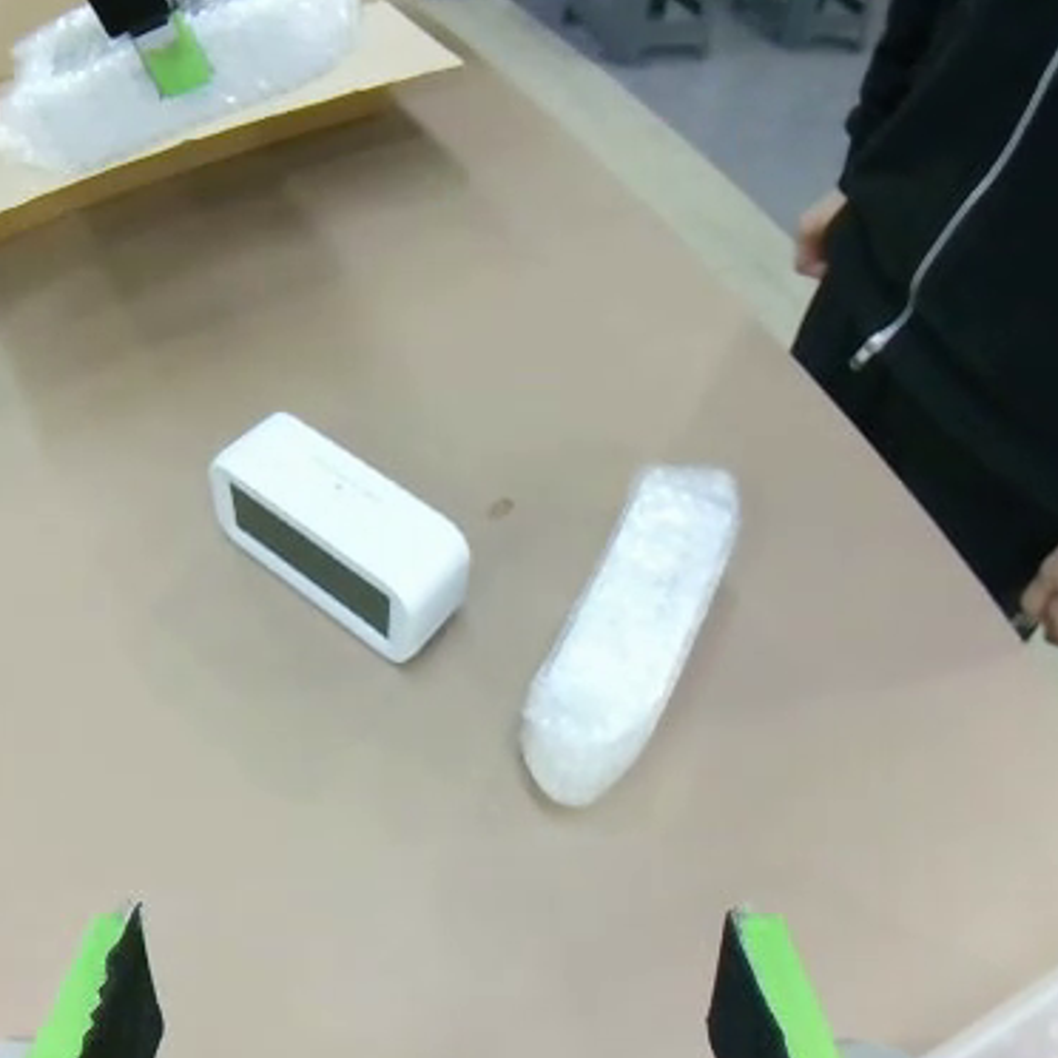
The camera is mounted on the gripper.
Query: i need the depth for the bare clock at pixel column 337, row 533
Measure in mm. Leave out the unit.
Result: 480
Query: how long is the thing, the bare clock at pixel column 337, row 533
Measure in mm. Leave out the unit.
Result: 140
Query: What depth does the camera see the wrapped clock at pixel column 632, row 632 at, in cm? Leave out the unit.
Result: 44.2
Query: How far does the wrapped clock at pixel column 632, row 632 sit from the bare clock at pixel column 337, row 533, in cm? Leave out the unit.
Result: 14.4
